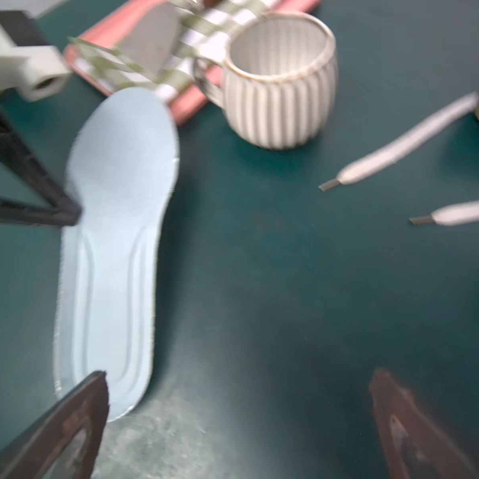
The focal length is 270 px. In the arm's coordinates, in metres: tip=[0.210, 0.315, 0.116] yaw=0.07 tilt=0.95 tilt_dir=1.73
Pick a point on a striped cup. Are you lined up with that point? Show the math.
Striped cup: at (277, 60)
Spot straight below the gripper: (250, 388)
Offset right in the image ≈ 0.033 m
Offset up in the image ≈ 0.254 m
Image right, in the arm's axes = (cos(yaw), sin(yaw)) = (cos(0.07), sin(0.07)) = (0.998, 0.070)
Image up, in the arm's axes = (-sin(yaw), cos(yaw)) = (-0.070, 0.998)
Move = offset right × image right + offset up × image up = 0.033 × (0.998, 0.070) + 0.254 × (-0.070, 0.998) = (0.015, 0.256) m
Target = tip + move = (0.210, 0.315) + (0.015, 0.256) = (0.225, 0.571) m
Distance to move = √(0.015² + 0.256²) = 0.256 m
Lined up (within 0.02 m)? 0.256 ≥ 0.02, so no
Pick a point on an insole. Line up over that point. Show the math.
Insole: at (125, 157)
Spot straight below the gripper: (250, 388)
Offset right in the image ≈ -0.102 m
Offset up in the image ≈ 0.164 m
Image right, in the arm's axes = (cos(yaw), sin(yaw)) = (cos(0.07), sin(0.07)) = (0.998, 0.070)
Image up, in the arm's axes = (-sin(yaw), cos(yaw)) = (-0.070, 0.998)
Move = offset right × image right + offset up × image up = -0.102 × (0.998, 0.070) + 0.164 × (-0.070, 0.998) = (-0.113, 0.157) m
Target = tip + move = (0.210, 0.315) + (-0.113, 0.157) = (0.097, 0.472) m
Distance to move = √((-0.113)² + 0.157²) = 0.193 m
Lined up before moving (within 0.02 m)? 0.193 ≥ 0.02, so no
